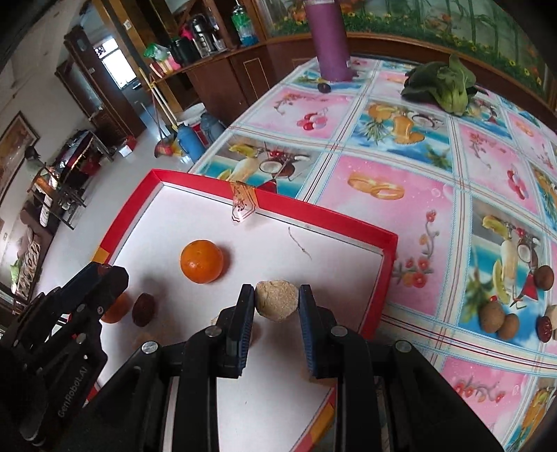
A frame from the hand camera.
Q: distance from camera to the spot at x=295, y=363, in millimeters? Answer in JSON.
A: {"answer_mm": 120}
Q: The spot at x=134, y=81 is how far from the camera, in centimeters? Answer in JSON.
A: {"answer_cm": 291.7}
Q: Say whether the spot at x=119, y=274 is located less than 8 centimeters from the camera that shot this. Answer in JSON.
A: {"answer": false}
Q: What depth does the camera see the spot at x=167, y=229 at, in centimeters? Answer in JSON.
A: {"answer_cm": 20.1}
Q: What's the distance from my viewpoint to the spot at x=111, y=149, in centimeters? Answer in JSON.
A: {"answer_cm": 273.4}
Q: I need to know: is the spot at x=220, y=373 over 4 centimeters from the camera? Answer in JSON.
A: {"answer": true}
